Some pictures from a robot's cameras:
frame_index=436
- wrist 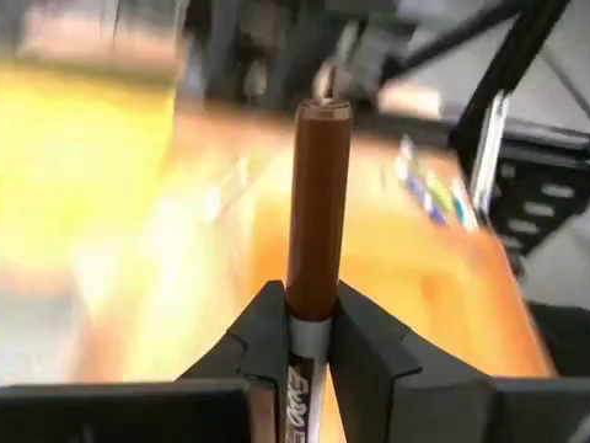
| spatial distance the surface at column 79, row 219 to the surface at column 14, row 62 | 32.0 centimetres |
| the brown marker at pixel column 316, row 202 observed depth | 8.3 centimetres |
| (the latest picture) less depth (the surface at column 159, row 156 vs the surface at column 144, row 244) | The surface at column 144, row 244 |
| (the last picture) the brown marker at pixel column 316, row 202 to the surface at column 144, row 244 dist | 35.6 centimetres |
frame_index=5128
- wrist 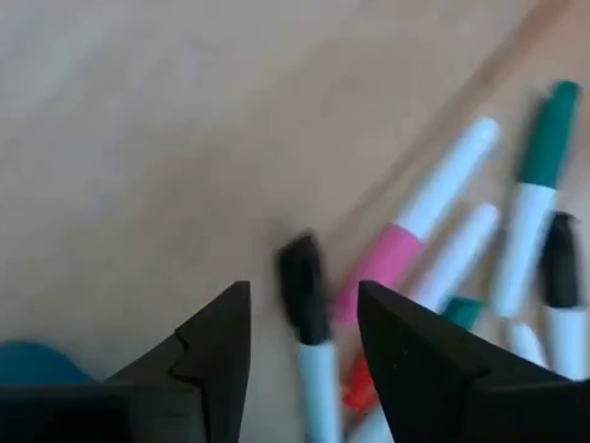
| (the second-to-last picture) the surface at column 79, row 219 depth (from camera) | 40.3 centimetres |
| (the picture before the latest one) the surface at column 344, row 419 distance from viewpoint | 8.7 centimetres |
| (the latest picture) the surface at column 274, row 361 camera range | 14.0 centimetres |
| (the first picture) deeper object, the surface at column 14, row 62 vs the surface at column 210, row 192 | The surface at column 14, row 62 |
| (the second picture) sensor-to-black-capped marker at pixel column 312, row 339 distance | 13.6 centimetres |
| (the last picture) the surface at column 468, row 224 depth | 15.7 centimetres |
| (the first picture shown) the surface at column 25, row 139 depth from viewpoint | 45.6 centimetres |
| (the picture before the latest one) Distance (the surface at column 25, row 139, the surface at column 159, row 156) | 16.2 centimetres |
